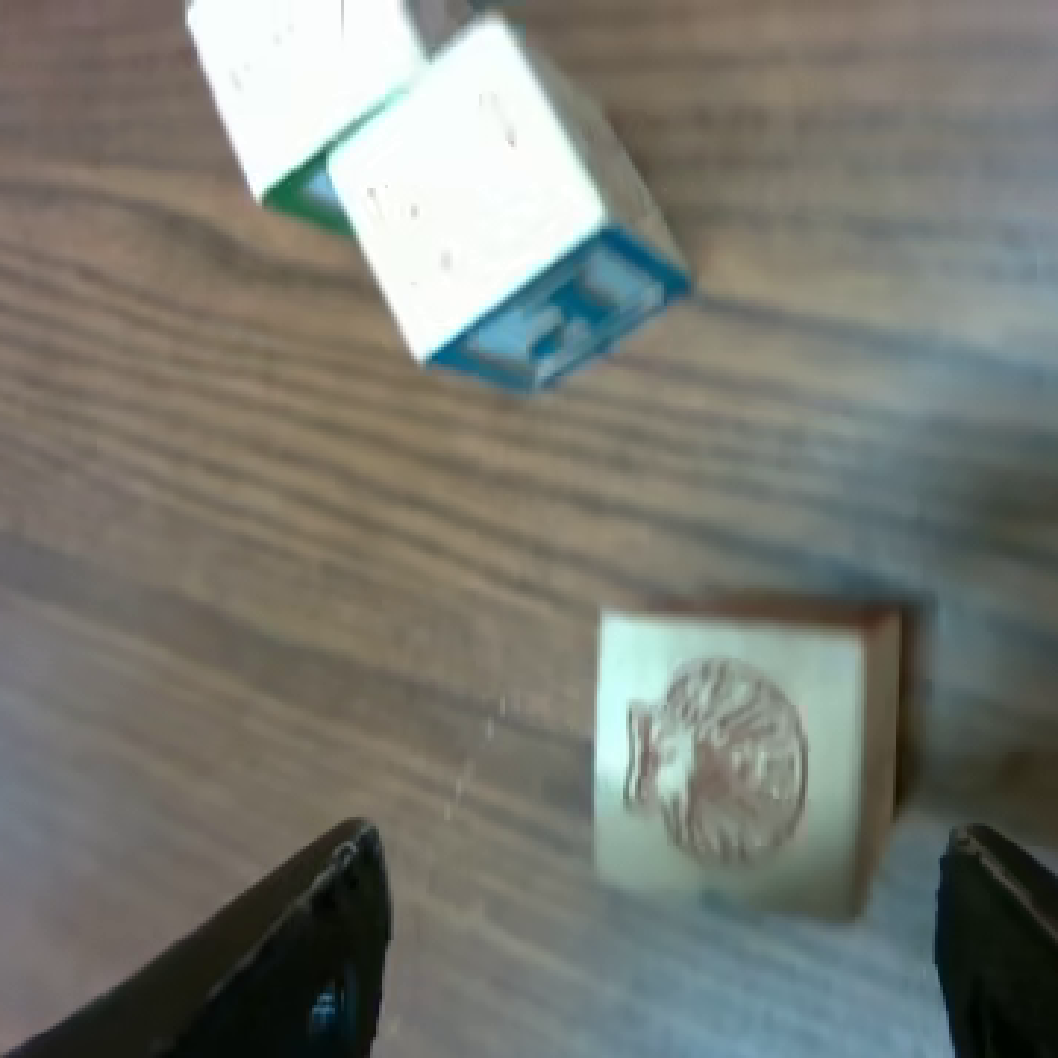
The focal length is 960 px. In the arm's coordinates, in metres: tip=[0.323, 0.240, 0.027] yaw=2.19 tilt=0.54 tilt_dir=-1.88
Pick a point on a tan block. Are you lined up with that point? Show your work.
Tan block: at (742, 762)
Spot straight below the gripper: (680, 851)
Offset right in the picture ≈ 0.007 m
Offset up in the picture ≈ 0.010 m
Picture right, in the arm's axes = (cos(yaw), sin(yaw)) = (cos(2.19), sin(2.19)) = (-0.580, 0.814)
Picture up, in the arm's axes = (-sin(yaw), cos(yaw)) = (-0.814, -0.580)
Move = offset right × picture right + offset up × picture up = 0.007 × (-0.580, 0.814) + 0.010 × (-0.814, -0.580) = (-0.012, 0.000) m
Target = tip + move = (0.323, 0.240) + (-0.012, 0.000) = (0.311, 0.240) m
Length of the move = √((-0.012)² + 0.000²) = 0.012 m
Lined up (within 0.02 m)? 0.012 < 0.02, so yes
